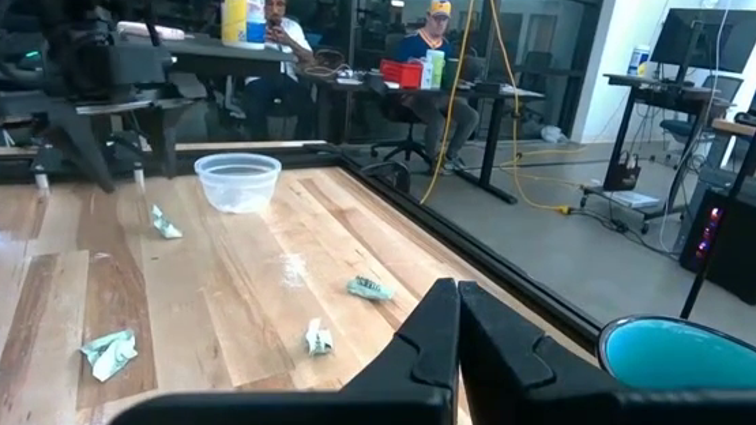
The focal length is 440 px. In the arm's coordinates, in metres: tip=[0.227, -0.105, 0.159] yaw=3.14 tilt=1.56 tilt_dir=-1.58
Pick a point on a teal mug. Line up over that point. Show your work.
Teal mug: pixel (700, 369)
Where the gripper would land: below the picture
Gap right in the picture ≈ 0.155 m
Gap up in the picture ≈ 0.100 m
Picture right, in the arm's axes = (cos(yaw), sin(yaw)) = (cos(3.14), sin(3.14)) = (-1.000, 0.002)
Picture up, in the arm's axes = (-sin(yaw), cos(yaw)) = (-0.002, -1.000)
Move = gap right · picture right + gap up · picture up = 0.155 · (-1.000, 0.002) + 0.100 · (-0.002, -1.000) = (-0.155, -0.100) m
New position = tip + move = (0.227, -0.105) + (-0.155, -0.100) = (0.072, -0.205) m
Distance to move = √((-0.155)² + (-0.100)²) = 0.184 m
Lined up to begin with (within 0.02 m)? 0.184 ≥ 0.02, so no
